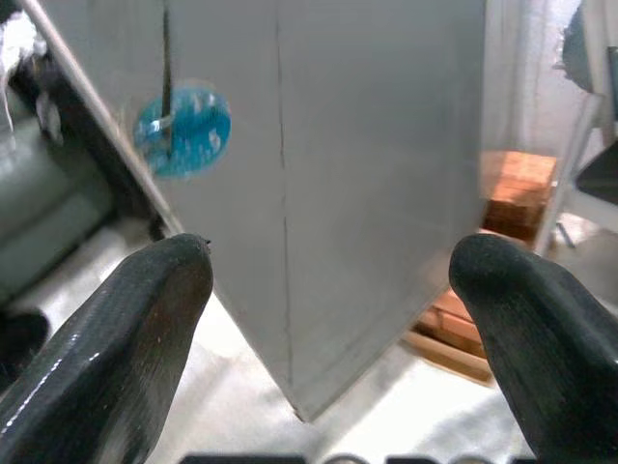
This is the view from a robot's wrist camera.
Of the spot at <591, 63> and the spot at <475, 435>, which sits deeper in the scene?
The spot at <475, 435>.
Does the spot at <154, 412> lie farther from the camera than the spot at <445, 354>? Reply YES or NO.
NO.
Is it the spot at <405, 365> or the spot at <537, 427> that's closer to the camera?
The spot at <537, 427>.
